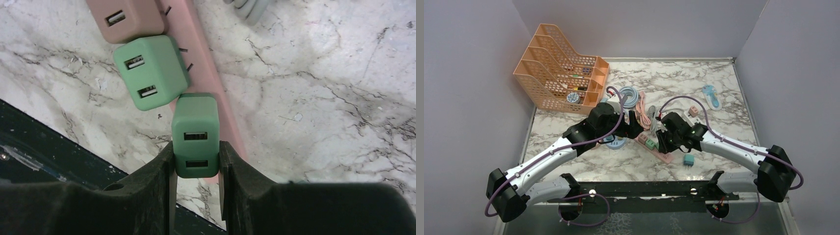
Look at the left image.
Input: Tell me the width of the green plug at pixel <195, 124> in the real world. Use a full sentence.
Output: The green plug at pixel <195, 124> is roughly 2.5 centimetres across.
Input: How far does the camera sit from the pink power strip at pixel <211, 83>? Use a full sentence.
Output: The pink power strip at pixel <211, 83> appears at a camera distance of 16.3 centimetres.
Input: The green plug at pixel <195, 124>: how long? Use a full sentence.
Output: Measured end to end, the green plug at pixel <195, 124> is approximately 5.3 centimetres.
